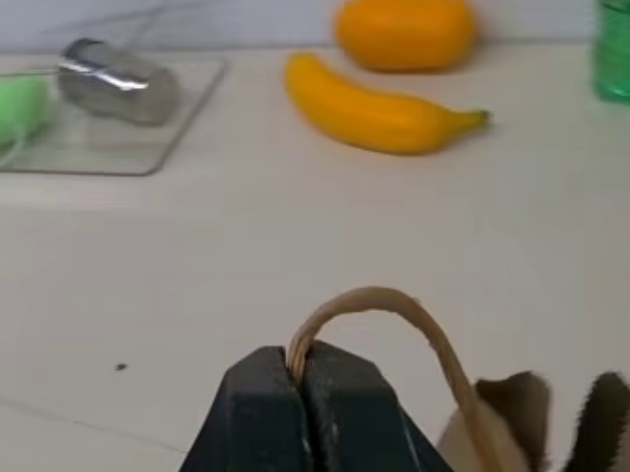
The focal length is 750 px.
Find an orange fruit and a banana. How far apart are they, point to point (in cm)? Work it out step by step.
Orange fruit: at (401, 29), depth ≈ 55.0 cm
Banana: at (371, 121), depth ≈ 51.2 cm
Gap in the image plane ≈ 8.4 cm
Depth gap = 55.0 − 51.2 = 3.8 cm
Straight-line distance = √(gap in the image plane² + depth gap²) = √(8.4² + 3.8²) = 9.2 cm
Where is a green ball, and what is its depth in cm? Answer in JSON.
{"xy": [4, 113], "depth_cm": 61.3}
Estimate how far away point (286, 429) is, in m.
0.072
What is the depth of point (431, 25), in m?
0.541
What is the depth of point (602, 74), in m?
0.492
